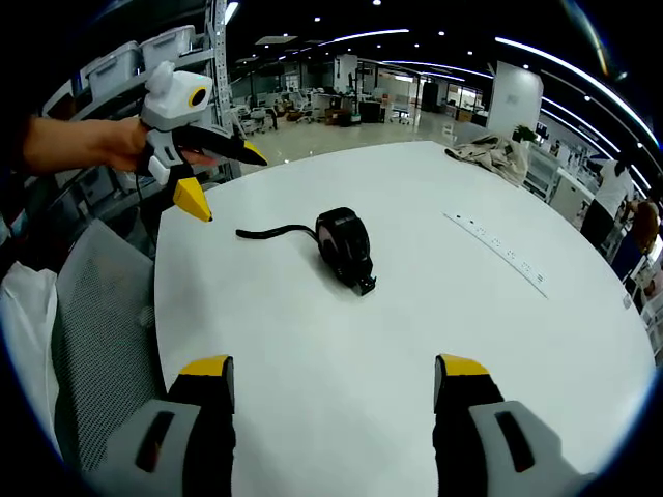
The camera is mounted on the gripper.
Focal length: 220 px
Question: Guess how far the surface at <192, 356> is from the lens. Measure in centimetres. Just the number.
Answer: 21.1

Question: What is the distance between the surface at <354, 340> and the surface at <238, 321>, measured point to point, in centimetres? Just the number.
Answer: 14.8

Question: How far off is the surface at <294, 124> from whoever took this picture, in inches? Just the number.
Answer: 174.0

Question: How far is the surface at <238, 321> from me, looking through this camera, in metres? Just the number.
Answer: 0.254

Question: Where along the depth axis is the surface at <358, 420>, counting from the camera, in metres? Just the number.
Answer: 0.174

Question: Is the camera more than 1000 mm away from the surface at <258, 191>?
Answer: no

